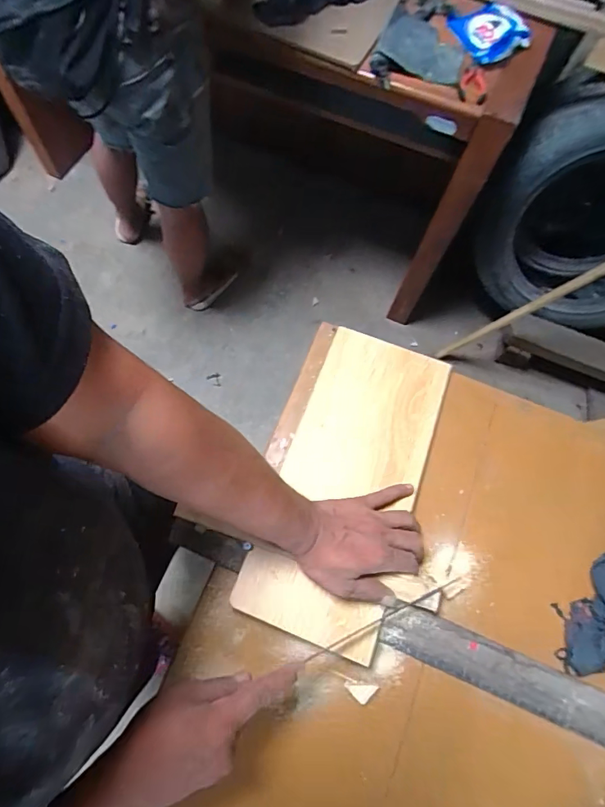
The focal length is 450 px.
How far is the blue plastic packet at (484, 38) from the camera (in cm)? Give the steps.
Edges: (462, 47), (519, 14)
Real span ≈ 13.6 cm
Apparent span = sqrt((519 - 462)^2 + (47 - 14)^2) = 66 px
Depth = focal length * real span / apparent span = 450 * 13.6 / 66 = 92.7 cm
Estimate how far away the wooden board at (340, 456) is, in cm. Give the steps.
Edges: (406, 349), (295, 636)
Real span ≈ 36.8 cm
Apparent span = sqrt((406 - 295)^2 + (636 - 349)^2) = 308 px
Depth = focal length * real span / apparent span = 450 * 36.8 / 308 = 53.8 cm
